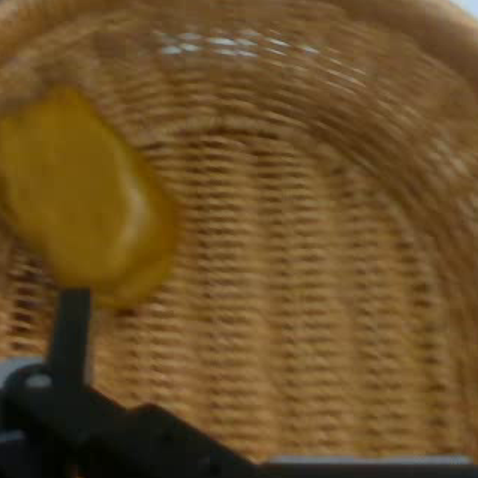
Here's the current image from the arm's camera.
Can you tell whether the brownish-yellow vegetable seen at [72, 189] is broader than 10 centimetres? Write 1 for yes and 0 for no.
0

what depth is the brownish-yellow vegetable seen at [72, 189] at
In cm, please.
around 32.3 centimetres

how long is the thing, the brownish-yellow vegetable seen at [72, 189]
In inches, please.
around 3.3 inches

